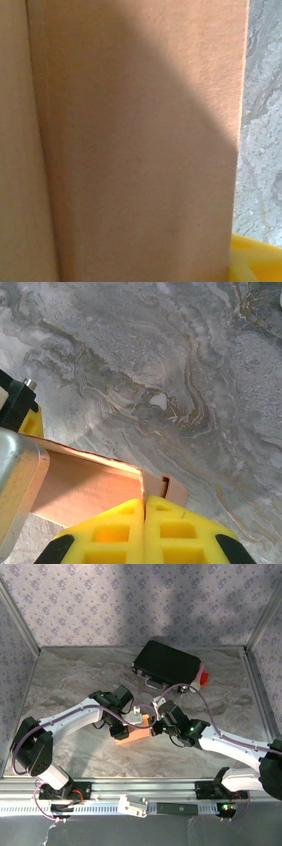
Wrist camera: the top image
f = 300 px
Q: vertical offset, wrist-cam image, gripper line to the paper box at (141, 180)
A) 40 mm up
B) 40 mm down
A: A
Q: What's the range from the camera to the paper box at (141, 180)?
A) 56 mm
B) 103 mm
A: A
